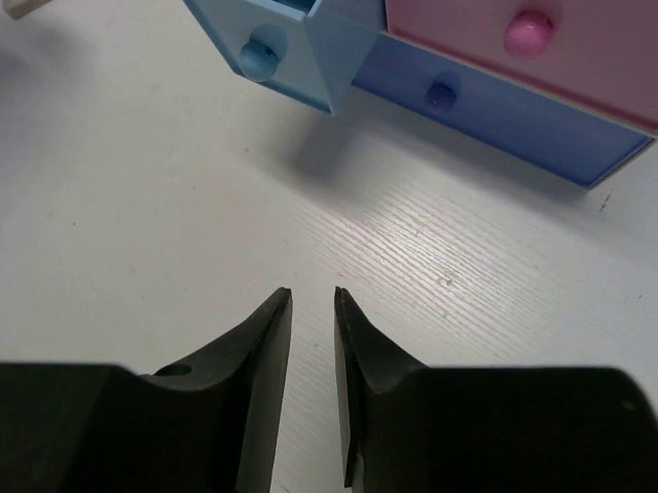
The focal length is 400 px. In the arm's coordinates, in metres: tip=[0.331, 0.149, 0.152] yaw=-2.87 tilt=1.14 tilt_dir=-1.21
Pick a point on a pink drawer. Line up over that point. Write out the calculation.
Pink drawer: pixel (514, 46)
Spot straight below the gripper: (359, 323)
Gap right in the picture ~ 0.086 m
Gap up in the picture ~ 0.110 m
Picture right, in the arm's axes = (cos(yaw), sin(yaw)) = (cos(-2.87), sin(-2.87)) = (-0.963, -0.268)
Picture up, in the arm's axes = (-sin(yaw), cos(yaw)) = (0.268, -0.963)
Move = gap right * picture right + gap up * picture up = 0.086 * (-0.963, -0.268) + 0.110 * (0.268, -0.963) = (-0.053, -0.129) m
Target = tip + move = (0.331, 0.149) + (-0.053, -0.129) = (0.278, 0.020) m
Distance to move = sqrt((-0.053)**2 + (-0.129)**2) = 0.139 m
Lined up to begin with (within 0.02 m)? 0.139 >= 0.02, so no
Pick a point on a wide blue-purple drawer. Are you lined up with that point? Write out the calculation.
Wide blue-purple drawer: pixel (494, 112)
Spot straight below the gripper: (359, 323)
Gap right in the picture ~ 0.092 m
Gap up in the picture ~ 0.127 m
Picture right, in the arm's axes = (cos(yaw), sin(yaw)) = (cos(-2.87), sin(-2.87)) = (-0.963, -0.268)
Picture up, in the arm's axes = (-sin(yaw), cos(yaw)) = (0.268, -0.963)
Move = gap right * picture right + gap up * picture up = 0.092 * (-0.963, -0.268) + 0.127 * (0.268, -0.963) = (-0.055, -0.147) m
Target = tip + move = (0.331, 0.149) + (-0.055, -0.147) = (0.276, 0.002) m
Distance to move = sqrt((-0.055)**2 + (-0.147)**2) = 0.157 m
Lined up (within 0.02 m)? 0.157 >= 0.02, so no
